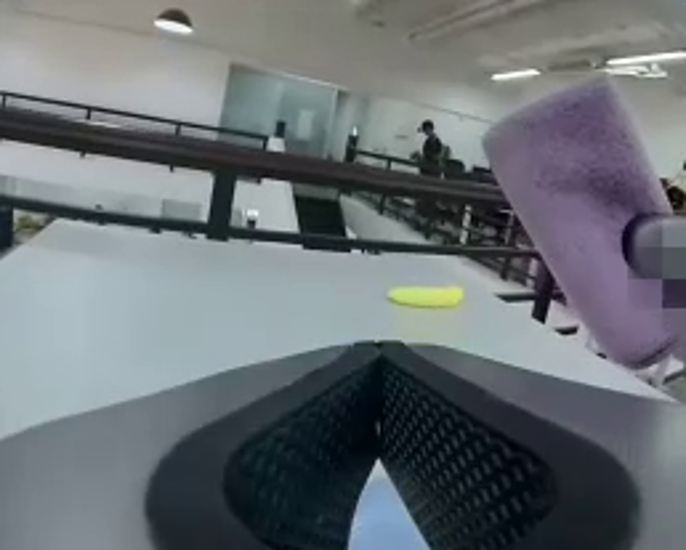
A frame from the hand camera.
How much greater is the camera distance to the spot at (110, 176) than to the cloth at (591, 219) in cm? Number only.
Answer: 540.5
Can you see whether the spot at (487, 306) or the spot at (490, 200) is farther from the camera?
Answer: spot at (490, 200)
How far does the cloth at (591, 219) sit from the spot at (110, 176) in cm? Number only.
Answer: 664.9
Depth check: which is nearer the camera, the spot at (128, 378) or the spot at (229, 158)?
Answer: spot at (128, 378)
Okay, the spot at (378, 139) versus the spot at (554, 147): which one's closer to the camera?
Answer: spot at (554, 147)
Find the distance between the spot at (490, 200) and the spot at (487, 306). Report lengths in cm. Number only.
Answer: 59.6
